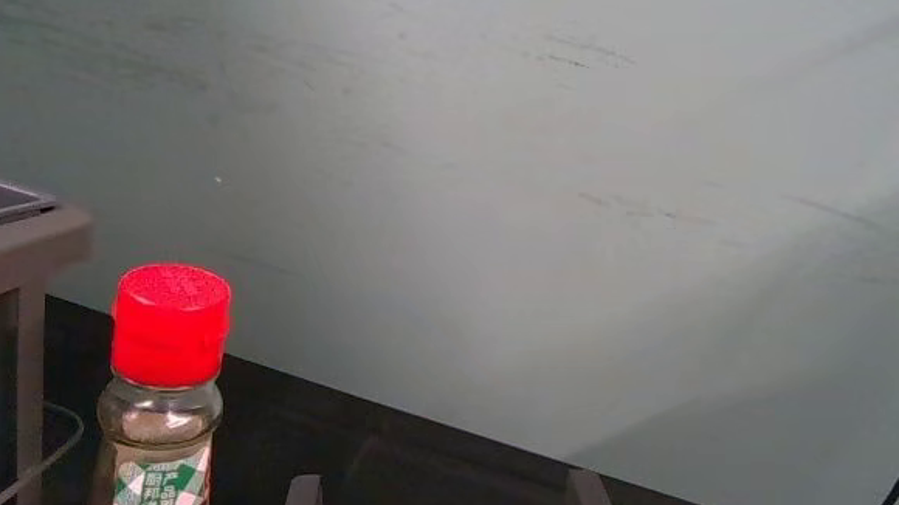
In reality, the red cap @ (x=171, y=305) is 3.0 cm wide.
